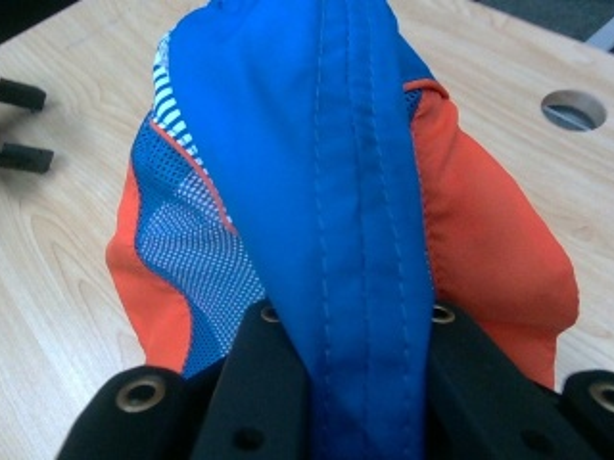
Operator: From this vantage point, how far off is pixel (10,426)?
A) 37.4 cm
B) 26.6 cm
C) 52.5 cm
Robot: B)
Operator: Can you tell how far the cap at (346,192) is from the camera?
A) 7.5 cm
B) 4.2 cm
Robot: A)
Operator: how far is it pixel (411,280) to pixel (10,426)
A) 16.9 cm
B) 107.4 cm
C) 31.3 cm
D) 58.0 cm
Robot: C)
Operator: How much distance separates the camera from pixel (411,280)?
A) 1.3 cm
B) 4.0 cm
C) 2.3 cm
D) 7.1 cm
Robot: D)
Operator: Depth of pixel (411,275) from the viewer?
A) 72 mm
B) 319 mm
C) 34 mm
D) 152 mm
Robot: A)
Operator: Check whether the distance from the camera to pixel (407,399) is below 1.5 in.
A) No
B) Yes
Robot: A)
